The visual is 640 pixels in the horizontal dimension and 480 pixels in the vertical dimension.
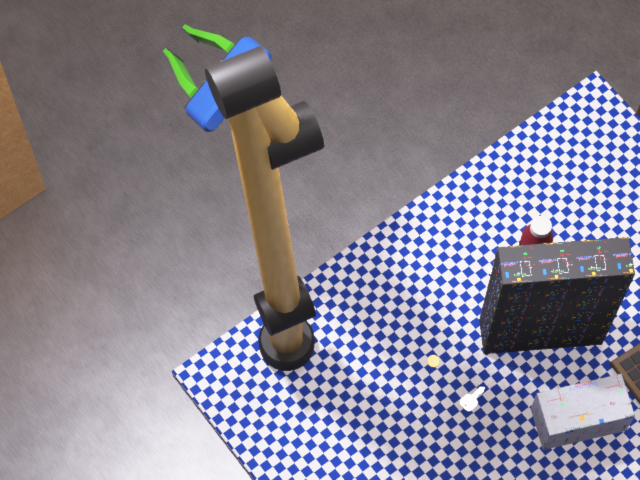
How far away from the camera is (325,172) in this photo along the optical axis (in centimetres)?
345.4

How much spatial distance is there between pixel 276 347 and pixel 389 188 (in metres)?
0.955

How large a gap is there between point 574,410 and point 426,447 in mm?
227

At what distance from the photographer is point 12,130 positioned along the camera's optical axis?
315.9cm

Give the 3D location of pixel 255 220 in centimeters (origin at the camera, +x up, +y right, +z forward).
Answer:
(2.5, -8.3, 220.8)

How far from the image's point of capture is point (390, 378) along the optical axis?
257.7 cm

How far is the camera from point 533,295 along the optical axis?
236.9cm

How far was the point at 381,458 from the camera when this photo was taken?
8.301 ft

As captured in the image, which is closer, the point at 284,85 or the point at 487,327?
the point at 487,327

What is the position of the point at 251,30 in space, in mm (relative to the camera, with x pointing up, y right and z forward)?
(437, -143, 3579)

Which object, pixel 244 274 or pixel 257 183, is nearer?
pixel 257 183

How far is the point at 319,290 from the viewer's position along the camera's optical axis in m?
2.631

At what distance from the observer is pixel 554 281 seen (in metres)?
2.325

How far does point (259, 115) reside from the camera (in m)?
2.015

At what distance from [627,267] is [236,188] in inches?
49.78

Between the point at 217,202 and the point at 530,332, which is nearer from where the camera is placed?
the point at 530,332

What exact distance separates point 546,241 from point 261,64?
721 mm
